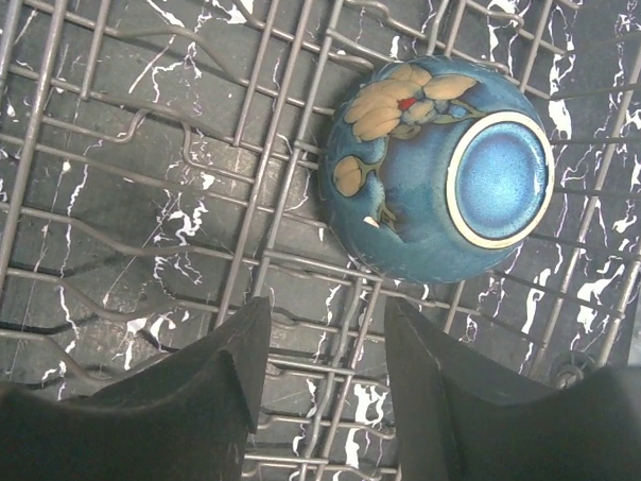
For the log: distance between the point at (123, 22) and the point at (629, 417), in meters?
I'd say 0.239 m.
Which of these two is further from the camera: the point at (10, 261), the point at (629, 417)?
It's the point at (10, 261).
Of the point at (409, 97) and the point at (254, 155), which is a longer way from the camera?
The more distant is the point at (254, 155).
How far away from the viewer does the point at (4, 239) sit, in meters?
Maybe 0.209 m.
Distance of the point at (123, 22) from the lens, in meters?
The point at (123, 22) sits about 0.212 m away.
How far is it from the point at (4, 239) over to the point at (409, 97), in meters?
I get 0.192 m.
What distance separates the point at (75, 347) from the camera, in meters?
I'd say 0.228 m.
